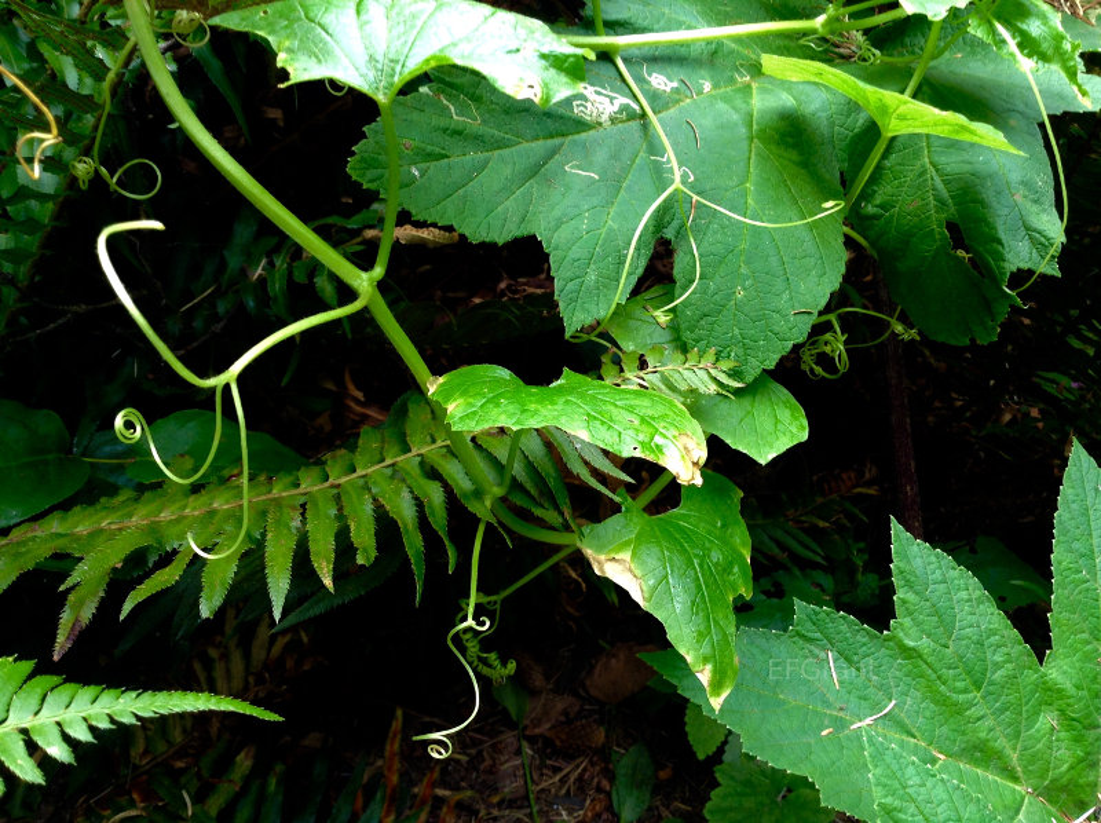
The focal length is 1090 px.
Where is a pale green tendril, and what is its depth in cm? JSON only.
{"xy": [218, 383], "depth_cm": 34.9}
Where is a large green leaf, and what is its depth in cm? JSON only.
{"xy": [577, 413], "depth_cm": 34.4}
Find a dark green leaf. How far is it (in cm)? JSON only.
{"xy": [684, 574], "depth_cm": 39.1}
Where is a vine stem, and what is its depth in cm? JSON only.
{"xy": [735, 30], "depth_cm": 42.3}
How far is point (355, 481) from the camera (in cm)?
45.0
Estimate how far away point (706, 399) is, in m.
0.436
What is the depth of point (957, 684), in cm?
41.9
